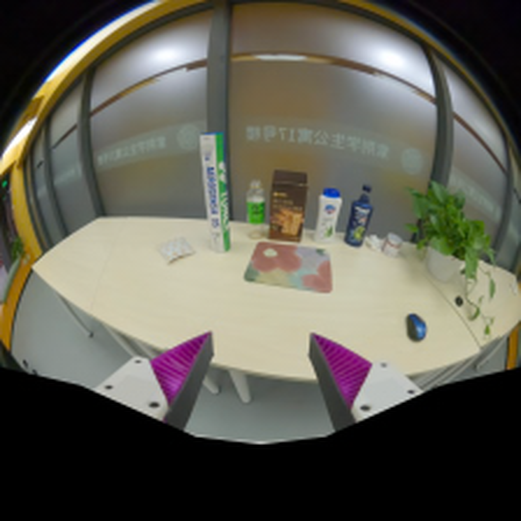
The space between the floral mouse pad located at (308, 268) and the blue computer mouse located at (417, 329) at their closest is 24.3 centimetres.
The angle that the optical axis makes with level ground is 39 degrees.
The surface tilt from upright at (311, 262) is 89 degrees.
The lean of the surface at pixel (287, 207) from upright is 1 degree.
